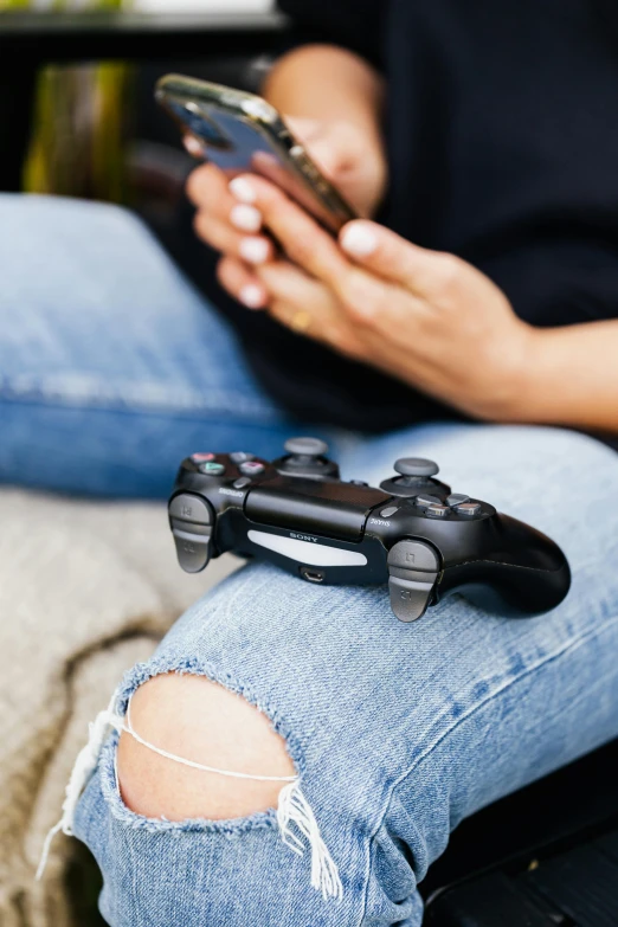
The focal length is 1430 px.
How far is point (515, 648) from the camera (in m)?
0.595
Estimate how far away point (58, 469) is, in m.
0.827
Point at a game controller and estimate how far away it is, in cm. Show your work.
Location: (360, 530)
Opposite edges: (172, 495), (570, 573)
Apparent size = sqrt((570 - 172)**2 + (573 - 495)**2) = 406 px
True size ~ 16.2 cm
Depth = focal length * true size / apparent size = 1430 * 16.2 / 406 = 57.1 cm
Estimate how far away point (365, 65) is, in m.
0.890
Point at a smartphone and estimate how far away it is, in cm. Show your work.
Location: (250, 143)
Opposite edges: (162, 77), (354, 217)
Apparent size = sqrt((354 - 162)**2 + (217 - 77)**2) = 238 px
True size ~ 11.4 cm
Depth = focal length * true size / apparent size = 1430 * 11.4 / 238 = 68.5 cm
